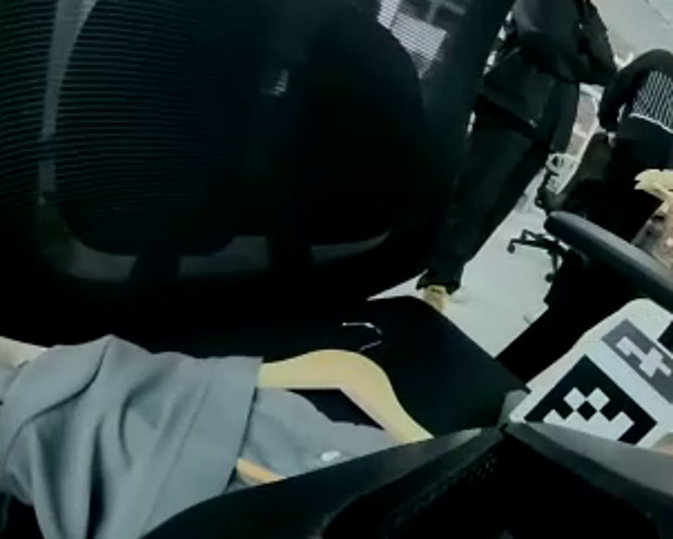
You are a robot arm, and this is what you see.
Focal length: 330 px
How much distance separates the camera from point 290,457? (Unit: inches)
The distance from the camera to point 290,457 is 11.5 in.
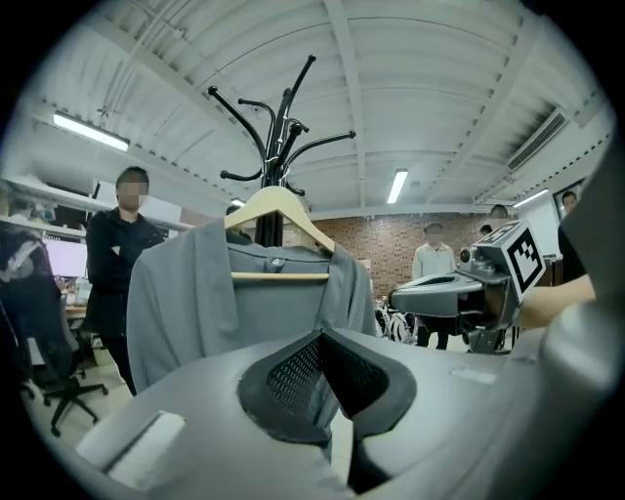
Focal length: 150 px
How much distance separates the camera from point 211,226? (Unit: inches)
The distance from the camera to point 211,226 is 7.6 in.
